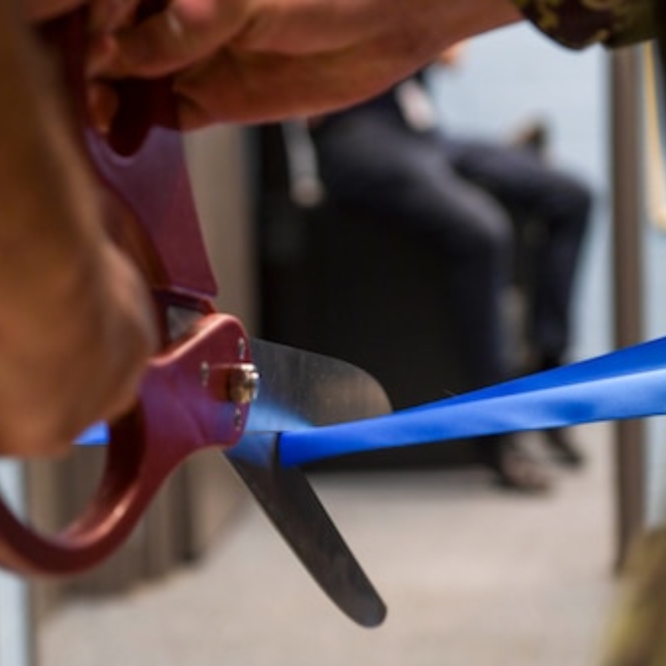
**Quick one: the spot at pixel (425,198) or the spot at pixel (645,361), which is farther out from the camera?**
the spot at pixel (425,198)

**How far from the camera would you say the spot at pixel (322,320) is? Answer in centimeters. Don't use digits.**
four hundred sixty-five centimetres

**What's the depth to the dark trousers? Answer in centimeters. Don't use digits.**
three hundred seventy-five centimetres

